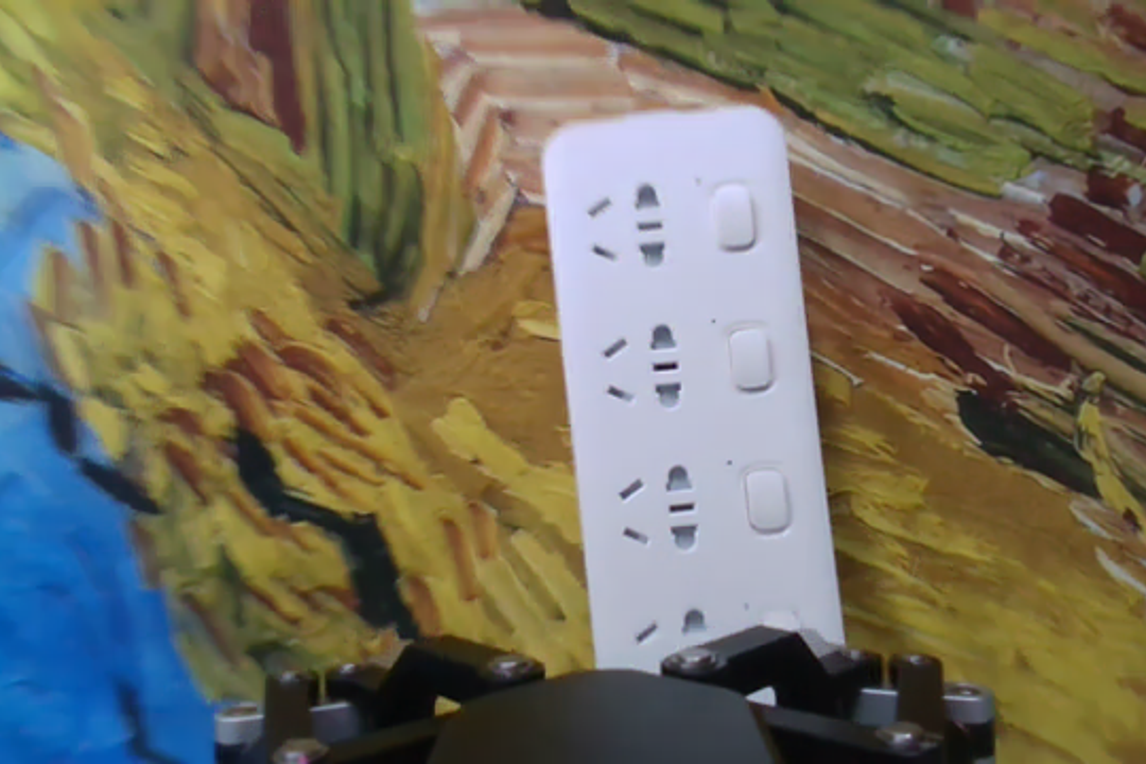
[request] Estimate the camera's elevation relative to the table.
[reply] 30.8 cm
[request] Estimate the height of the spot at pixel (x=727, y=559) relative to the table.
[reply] 3.0 cm
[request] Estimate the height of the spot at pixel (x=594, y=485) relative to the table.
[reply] 2.4 cm
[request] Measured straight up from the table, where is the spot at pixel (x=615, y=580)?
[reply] 2.7 cm
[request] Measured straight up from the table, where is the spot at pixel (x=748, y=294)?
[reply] 2.9 cm
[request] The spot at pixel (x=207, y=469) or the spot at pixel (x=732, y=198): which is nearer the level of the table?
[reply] the spot at pixel (x=207, y=469)
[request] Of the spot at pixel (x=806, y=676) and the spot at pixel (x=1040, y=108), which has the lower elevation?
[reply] the spot at pixel (x=1040, y=108)
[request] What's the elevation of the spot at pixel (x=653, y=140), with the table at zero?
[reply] 2.8 cm
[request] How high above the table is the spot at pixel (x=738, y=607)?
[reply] 3.0 cm
